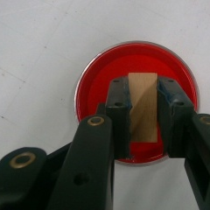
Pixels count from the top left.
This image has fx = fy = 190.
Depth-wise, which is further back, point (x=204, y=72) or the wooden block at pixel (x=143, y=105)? point (x=204, y=72)
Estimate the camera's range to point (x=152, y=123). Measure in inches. 3.8 in
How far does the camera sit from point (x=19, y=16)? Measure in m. 0.155 m
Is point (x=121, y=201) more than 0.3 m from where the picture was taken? no
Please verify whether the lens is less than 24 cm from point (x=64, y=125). yes
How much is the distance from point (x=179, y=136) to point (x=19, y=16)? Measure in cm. 14.8 cm
